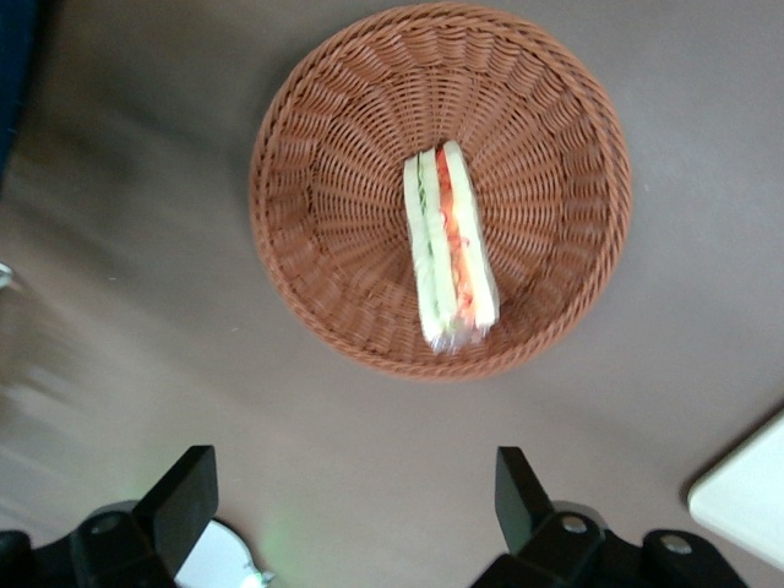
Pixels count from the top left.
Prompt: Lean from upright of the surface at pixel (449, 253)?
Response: 47 deg

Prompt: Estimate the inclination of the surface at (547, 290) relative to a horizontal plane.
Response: 58 deg

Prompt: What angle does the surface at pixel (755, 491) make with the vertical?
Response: 89 deg

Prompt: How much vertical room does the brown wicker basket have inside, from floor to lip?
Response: 45mm

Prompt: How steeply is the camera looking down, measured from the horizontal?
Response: 66 deg

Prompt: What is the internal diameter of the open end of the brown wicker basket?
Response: 273mm

